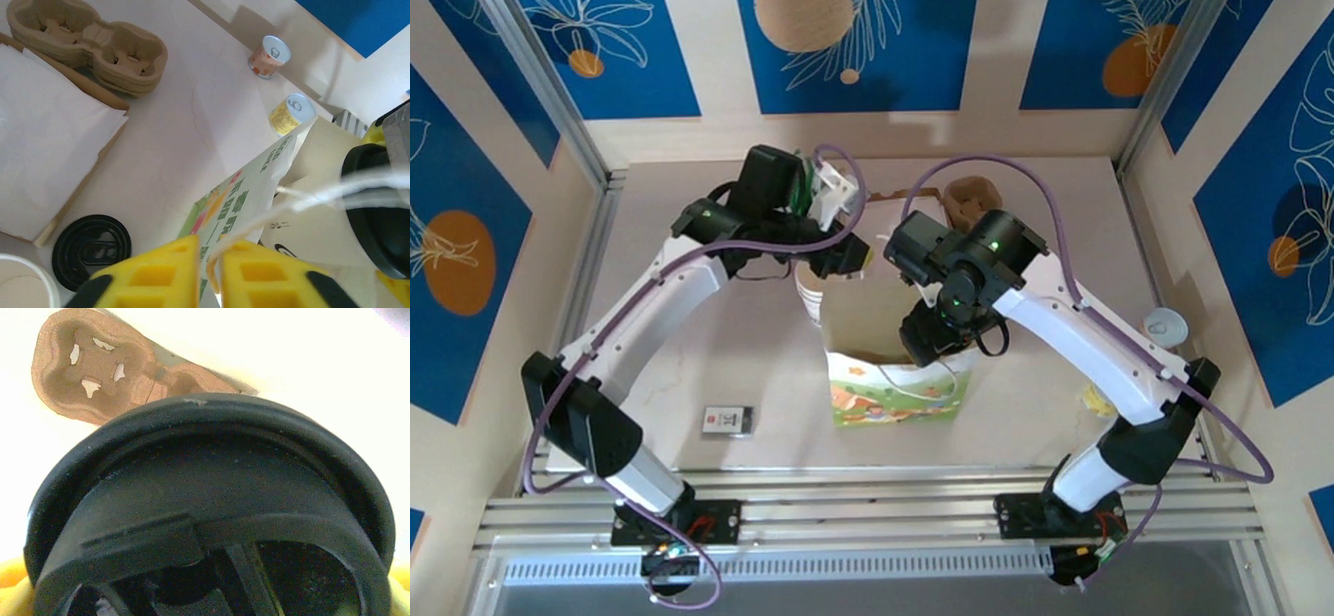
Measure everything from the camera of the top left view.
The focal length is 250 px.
Q: in the gripper's own frame, how should the end effector translate to align with the open paper cup near (19, 282)?
Answer:
194mm left, 159mm down
How far forward of the tool tip is the open paper cup near (19, 282), along the tool axis?
Answer:
104mm
